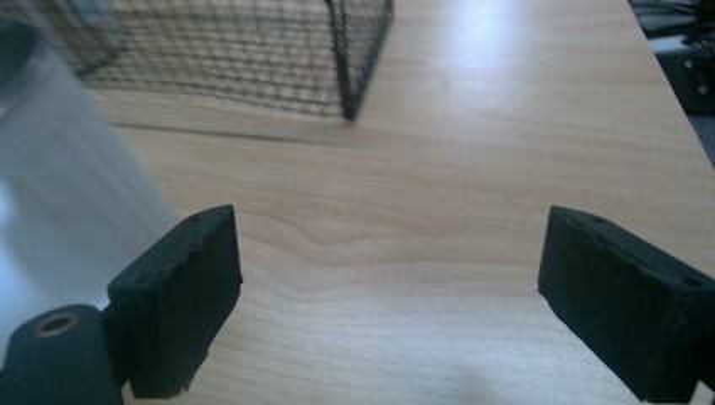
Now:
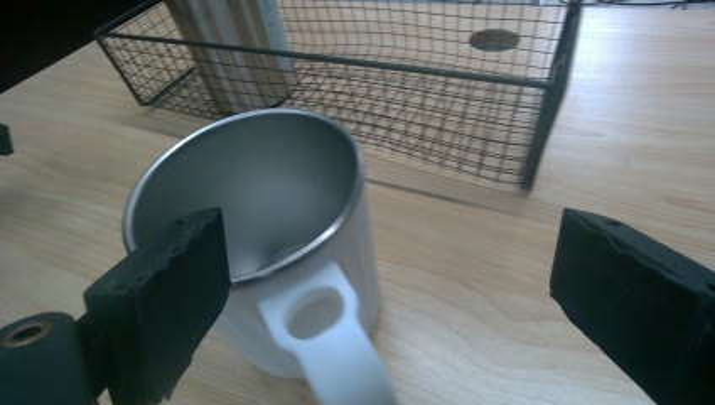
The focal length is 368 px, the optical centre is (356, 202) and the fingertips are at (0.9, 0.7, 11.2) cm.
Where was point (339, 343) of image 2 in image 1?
out of view
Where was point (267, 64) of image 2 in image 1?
[75, 25]
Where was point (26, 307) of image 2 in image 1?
out of view
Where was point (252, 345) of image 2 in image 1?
out of view
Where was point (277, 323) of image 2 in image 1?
out of view
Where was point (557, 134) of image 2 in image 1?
[384, 66]
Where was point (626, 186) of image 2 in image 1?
[444, 106]
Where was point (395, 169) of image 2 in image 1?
[222, 117]
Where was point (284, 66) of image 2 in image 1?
[97, 24]
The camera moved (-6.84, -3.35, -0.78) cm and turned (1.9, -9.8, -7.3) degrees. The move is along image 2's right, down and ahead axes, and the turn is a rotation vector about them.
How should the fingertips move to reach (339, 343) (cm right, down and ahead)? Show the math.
Same point in image 1: out of view, so can't triangulate
Estimated depth ≈ 10.4 cm
Right of the camera = (x - centre x) * depth / focal length = (339 - 356) * 10.4 / 368 = -0.5 cm
Down from the camera = (y - centre y) * depth / focal length = (343 - 202) * 10.4 / 368 = 4.0 cm
Offset = (right, down, depth) - fingertips = (-0.5, 4.0, 10.4) - (0.9, 0.7, 11.2) = (-1.4, 3.3, -0.8) cm
Between the fingers? no
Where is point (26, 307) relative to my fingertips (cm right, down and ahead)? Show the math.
Same point in image 1: out of view, so can't triangulate
Estimated depth ≈ 23.2 cm
Right of the camera ≈ -21.1 cm
Down from the camera ≈ 6.7 cm
Offset = (right, down, depth) - fingertips = (-21.1, 6.7, 23.2) - (0.9, 0.7, 11.2) = (-22.0, 6.0, 12.0) cm
Between the fingers? no
